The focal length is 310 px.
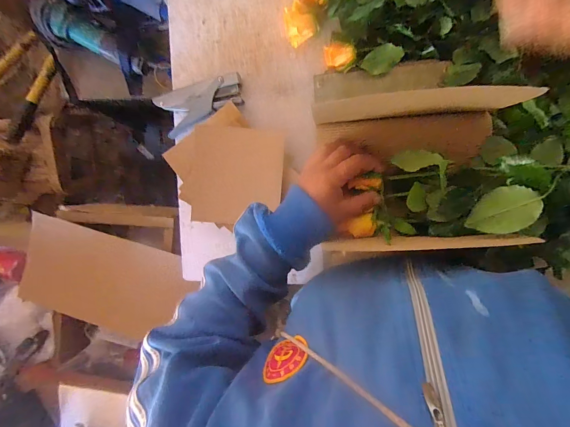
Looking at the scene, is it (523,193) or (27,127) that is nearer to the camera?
(523,193)

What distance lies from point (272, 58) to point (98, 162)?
2.527 feet

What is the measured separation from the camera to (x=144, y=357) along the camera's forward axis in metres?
0.35

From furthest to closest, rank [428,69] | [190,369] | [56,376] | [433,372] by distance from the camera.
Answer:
[56,376], [428,69], [190,369], [433,372]

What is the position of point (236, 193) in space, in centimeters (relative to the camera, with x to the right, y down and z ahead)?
(-8.4, -3.4, 53.3)

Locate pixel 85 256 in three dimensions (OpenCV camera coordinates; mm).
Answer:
(-505, 109, 782)

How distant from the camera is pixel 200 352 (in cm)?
30.5

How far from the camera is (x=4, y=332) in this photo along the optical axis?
0.72m

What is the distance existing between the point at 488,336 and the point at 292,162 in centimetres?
37.1

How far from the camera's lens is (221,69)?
1.723 feet

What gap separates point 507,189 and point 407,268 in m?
0.13

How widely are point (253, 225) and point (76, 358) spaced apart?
2.321ft

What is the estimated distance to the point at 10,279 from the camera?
734 mm

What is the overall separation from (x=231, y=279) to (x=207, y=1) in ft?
1.55

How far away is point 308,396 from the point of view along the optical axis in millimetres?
225

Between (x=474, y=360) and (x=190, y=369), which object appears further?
(x=190, y=369)

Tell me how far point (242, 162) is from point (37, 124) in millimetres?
652

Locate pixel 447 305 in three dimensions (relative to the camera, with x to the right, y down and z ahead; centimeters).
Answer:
(13.5, 7.7, 25.7)

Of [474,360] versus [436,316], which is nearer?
[474,360]

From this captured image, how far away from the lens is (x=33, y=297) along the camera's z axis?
0.73m

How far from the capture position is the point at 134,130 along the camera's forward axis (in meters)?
1.08

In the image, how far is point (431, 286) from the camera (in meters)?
0.29

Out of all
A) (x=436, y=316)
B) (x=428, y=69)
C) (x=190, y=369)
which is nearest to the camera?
(x=436, y=316)
